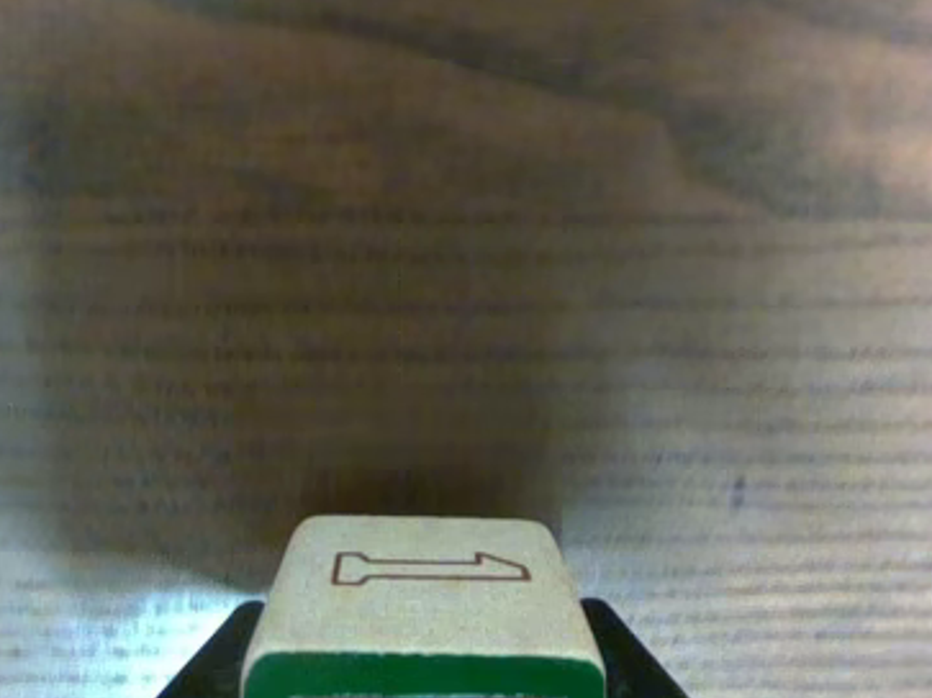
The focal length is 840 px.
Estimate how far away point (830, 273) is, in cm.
10.4
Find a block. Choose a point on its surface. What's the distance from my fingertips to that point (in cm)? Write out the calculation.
Where the fingertips would meet: at (394, 652), depth: about 9.5 cm
Block: at (424, 663), depth: about 6.9 cm
Ahead = object depth - fingertip depth = 6.9 - 9.5 = -2.6 cm
Right of the fingertips: about 0.3 cm
Down from the fingertips: about -0.8 cm
Straight-line distance = sqrt(ahead^2 + right^2 + down^2) = sqrt((-2.6)^2 + 0.3^2 + (-0.8)^2) = 2.7 cm
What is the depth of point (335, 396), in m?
0.10
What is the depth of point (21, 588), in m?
0.10
